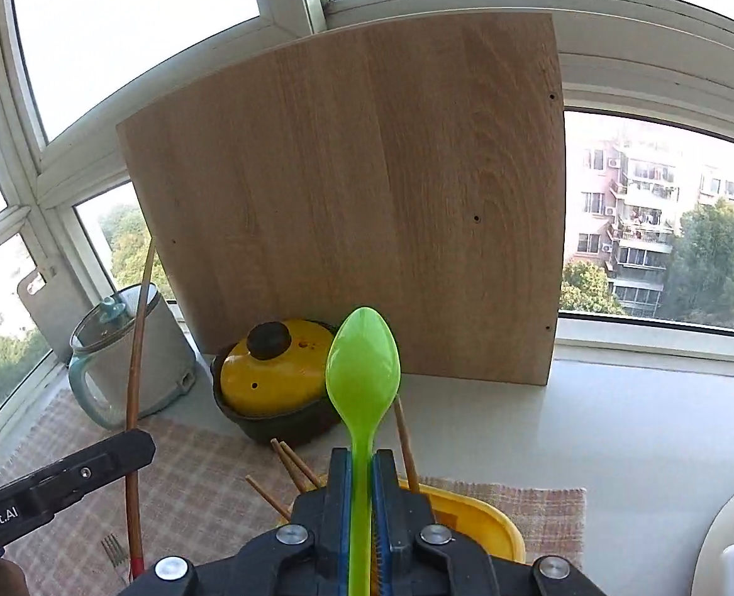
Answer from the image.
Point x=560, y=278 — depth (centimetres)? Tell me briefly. Relative to the camera, point x=560, y=278 sits at a depth of 37 cm.
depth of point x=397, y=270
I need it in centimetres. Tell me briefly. The estimated depth of point x=397, y=270 from the camera is 43 cm.
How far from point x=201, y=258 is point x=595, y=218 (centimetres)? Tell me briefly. The estimated distance from point x=201, y=258 to point x=595, y=218 is 53 cm.
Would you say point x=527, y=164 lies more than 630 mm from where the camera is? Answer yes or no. no
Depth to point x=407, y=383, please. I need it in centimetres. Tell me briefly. Seen from the camera, point x=407, y=383 lies at a depth of 48 cm.
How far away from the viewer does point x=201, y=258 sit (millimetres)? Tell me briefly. From where the picture was taken, point x=201, y=258 is about 513 mm away.
